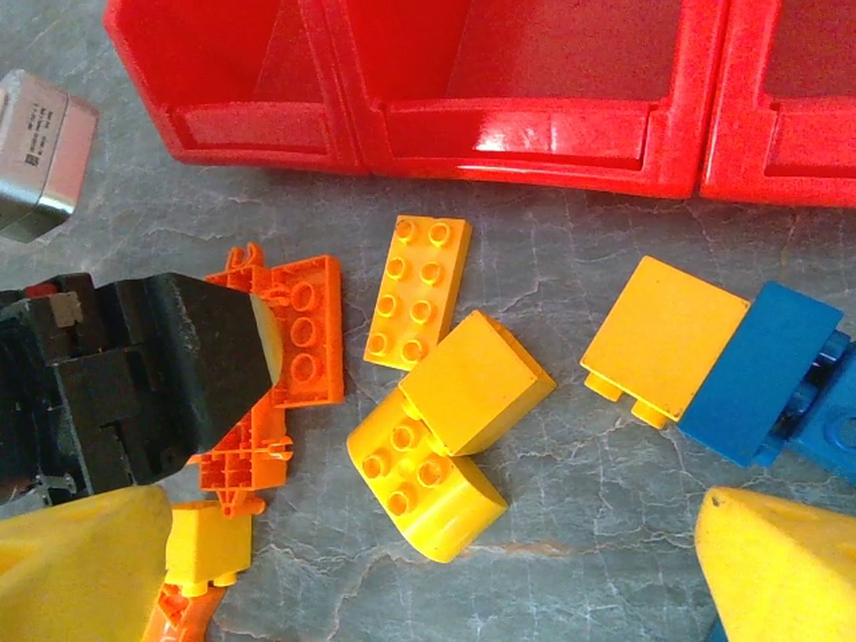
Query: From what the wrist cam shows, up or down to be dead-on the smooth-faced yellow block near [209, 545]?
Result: down
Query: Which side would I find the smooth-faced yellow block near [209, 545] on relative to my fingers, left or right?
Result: left
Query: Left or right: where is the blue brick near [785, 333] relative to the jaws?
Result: right
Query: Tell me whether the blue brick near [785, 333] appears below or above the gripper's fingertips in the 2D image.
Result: above
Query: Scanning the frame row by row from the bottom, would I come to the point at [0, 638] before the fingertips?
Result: yes
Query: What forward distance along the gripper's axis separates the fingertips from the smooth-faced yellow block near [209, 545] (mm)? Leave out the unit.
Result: 82
